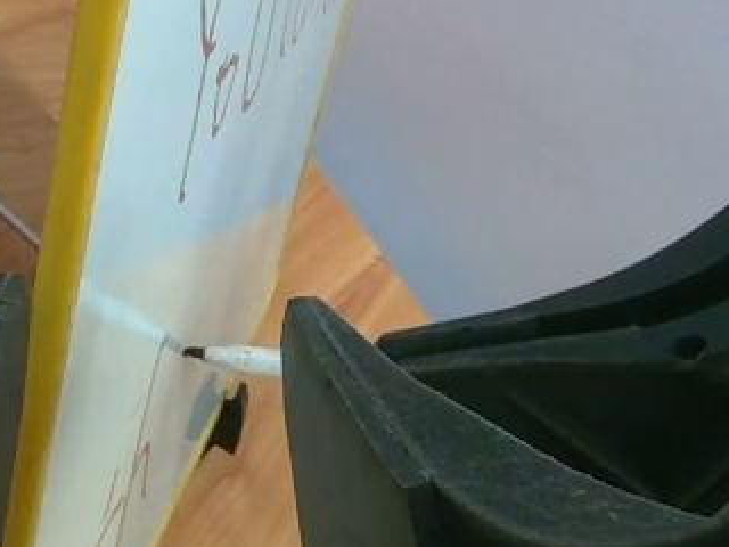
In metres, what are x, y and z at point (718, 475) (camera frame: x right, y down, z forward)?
(0.084, 0.049, 0.270)

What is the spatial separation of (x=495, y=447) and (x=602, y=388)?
183mm

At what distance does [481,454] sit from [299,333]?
4.2 centimetres

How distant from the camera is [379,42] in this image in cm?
80.7

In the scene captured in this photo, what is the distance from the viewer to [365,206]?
0.85 meters

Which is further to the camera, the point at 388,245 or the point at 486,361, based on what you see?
the point at 388,245

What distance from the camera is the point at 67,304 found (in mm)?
144

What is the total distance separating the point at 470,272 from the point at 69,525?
67.9 cm

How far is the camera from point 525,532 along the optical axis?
62 millimetres

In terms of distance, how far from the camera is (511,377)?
0.896 feet

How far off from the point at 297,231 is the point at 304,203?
44mm

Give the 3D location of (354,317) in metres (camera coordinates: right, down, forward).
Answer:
(-0.010, 0.028, 0.665)

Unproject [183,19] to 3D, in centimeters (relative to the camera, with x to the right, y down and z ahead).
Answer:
(-3.0, -4.2, 15.9)

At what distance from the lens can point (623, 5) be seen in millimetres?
765

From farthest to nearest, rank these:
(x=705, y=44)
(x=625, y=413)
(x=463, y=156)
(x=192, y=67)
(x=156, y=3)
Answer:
1. (x=463, y=156)
2. (x=705, y=44)
3. (x=625, y=413)
4. (x=192, y=67)
5. (x=156, y=3)

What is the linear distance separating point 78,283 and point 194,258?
0.09m

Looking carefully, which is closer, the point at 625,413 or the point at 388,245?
the point at 625,413

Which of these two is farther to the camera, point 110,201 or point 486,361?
point 486,361

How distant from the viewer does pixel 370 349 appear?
0.387 feet

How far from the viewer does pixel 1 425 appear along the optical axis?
0.403 ft

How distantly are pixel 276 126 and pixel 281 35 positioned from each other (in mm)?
53

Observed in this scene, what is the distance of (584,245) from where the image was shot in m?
0.82

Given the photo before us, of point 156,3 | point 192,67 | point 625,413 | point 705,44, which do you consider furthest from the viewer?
point 705,44
